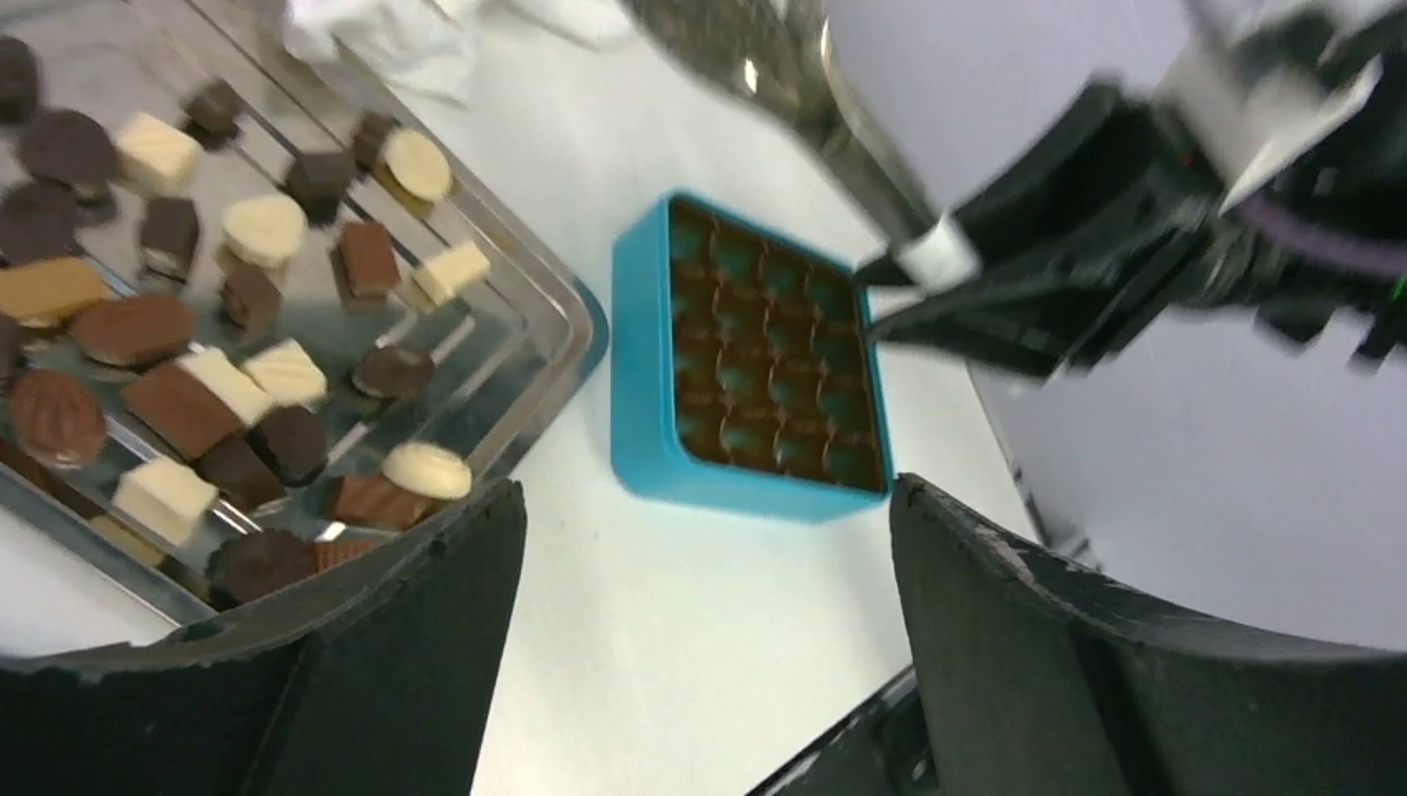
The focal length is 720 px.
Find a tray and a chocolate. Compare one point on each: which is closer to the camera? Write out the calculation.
Tray: pixel (749, 431), depth: about 42.9 cm
Chocolate: pixel (55, 413), depth: about 25.4 cm
Compare the depths: 25.4 < 42.9
Answer: chocolate
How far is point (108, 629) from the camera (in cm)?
25.4
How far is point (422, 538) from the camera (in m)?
0.106
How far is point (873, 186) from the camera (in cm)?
23.8
